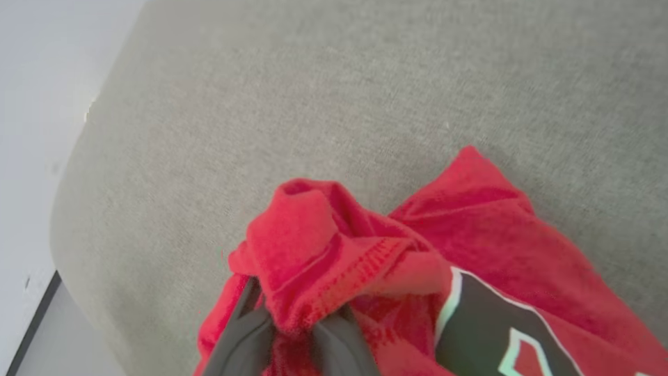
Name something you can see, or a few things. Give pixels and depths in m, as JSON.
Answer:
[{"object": "garment", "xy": [331, 255], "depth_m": 0.084}]

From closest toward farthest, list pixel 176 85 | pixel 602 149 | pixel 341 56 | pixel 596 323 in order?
1. pixel 596 323
2. pixel 602 149
3. pixel 341 56
4. pixel 176 85

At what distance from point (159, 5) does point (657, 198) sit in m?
0.442

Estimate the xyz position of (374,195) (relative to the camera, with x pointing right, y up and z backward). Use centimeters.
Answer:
(2.2, -0.5, -19.7)

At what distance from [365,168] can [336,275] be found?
0.427 feet

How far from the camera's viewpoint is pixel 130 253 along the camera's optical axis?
0.267 m

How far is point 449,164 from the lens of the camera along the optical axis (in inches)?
7.39

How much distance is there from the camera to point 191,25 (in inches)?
12.76

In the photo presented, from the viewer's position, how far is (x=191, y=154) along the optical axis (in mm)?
265

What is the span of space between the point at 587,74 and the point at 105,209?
1.184 ft

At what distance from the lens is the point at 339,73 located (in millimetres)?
234

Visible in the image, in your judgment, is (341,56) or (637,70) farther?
(341,56)

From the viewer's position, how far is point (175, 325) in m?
0.232

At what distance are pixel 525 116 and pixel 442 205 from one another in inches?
2.83

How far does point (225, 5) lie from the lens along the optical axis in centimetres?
31.2

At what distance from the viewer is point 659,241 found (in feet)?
0.494

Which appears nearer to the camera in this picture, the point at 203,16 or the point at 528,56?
the point at 528,56

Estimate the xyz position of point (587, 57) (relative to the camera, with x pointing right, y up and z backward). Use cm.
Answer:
(12.4, 6.4, -18.5)
